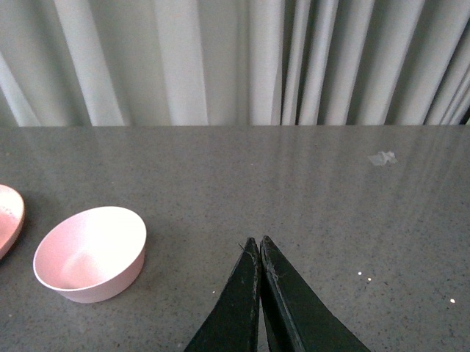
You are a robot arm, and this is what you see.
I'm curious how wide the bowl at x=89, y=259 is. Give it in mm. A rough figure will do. 118 millimeters
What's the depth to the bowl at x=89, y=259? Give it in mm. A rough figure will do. 356 millimeters
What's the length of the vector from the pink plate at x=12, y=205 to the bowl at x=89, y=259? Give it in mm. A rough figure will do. 168 millimeters
